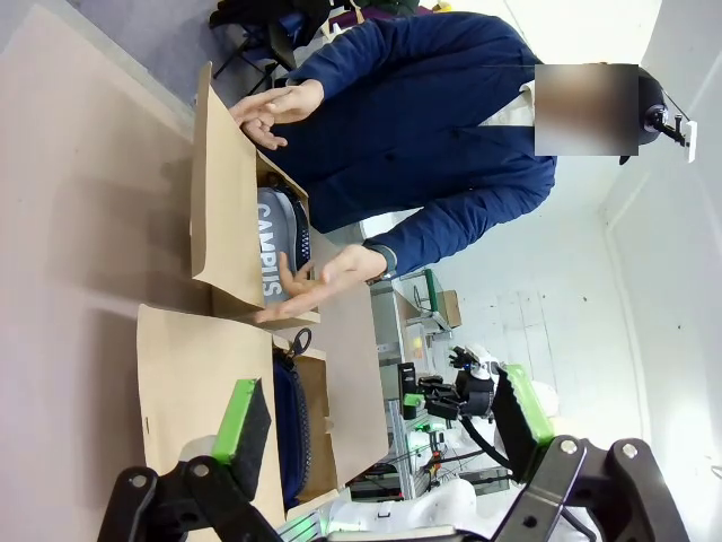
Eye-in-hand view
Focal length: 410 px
1. Determine whether the point at (353,107) is positioned at a distance of less than 2m from the camera.
[a] Yes
[b] No
a
2. Determine whether the point at (131,108) is positioned at a distance of less than 1m from the camera.
[a] Yes
[b] No
a
3. Determine whether the point at (364,468) is positioned at a distance of less than 1.3m from the camera.
[a] No
[b] Yes
b
4. Determine whether the point at (466,299) is positioned at a distance of less than 6m from the camera.
[a] Yes
[b] No
a
5. Determine whether the point at (598,411) is positioned at a distance of less than 2m from the camera.
[a] No
[b] Yes
a
6. Determine whether the point at (261,72) is positioned at a distance of less than 5.5m from the camera.
[a] Yes
[b] No
a
7. what's the real distance the point at (364,468) to the point at (353,107)
[a] 0.51m
[b] 0.84m
b
